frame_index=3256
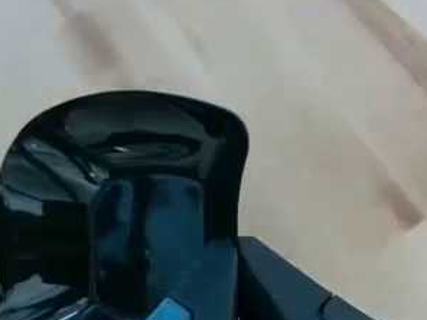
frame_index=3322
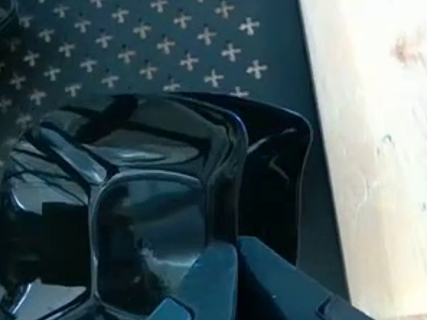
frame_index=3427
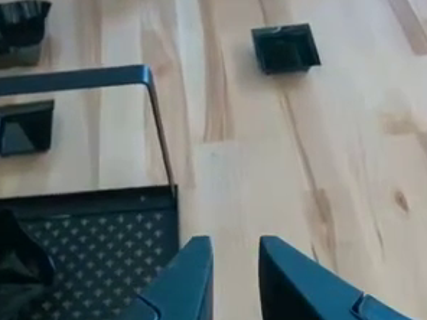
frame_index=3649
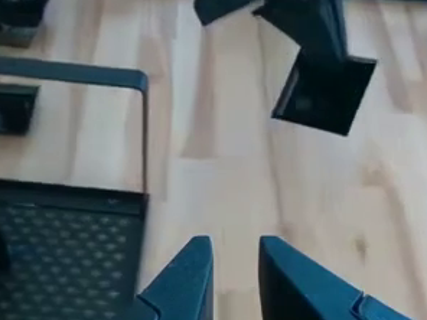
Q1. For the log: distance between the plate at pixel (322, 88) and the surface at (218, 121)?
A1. 0.140 m.

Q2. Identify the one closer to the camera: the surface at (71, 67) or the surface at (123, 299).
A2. The surface at (71, 67).

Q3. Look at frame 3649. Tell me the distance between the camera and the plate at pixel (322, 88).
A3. 0.363 m.

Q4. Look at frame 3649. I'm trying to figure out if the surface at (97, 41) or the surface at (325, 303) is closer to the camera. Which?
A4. The surface at (325, 303).

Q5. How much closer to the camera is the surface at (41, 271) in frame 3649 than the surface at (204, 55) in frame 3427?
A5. 0.152 m.

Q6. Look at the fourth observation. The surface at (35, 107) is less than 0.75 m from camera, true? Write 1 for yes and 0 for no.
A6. 1

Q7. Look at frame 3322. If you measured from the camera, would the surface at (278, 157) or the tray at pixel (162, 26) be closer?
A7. The surface at (278, 157).

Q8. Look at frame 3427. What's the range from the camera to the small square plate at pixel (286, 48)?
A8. 0.496 m.

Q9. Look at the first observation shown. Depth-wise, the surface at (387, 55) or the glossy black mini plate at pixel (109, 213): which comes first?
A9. The glossy black mini plate at pixel (109, 213).

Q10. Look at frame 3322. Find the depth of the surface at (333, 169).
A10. 0.165 m.

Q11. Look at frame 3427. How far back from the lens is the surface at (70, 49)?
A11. 0.530 m.

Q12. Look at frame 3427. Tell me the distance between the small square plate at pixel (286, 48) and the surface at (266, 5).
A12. 0.090 m.

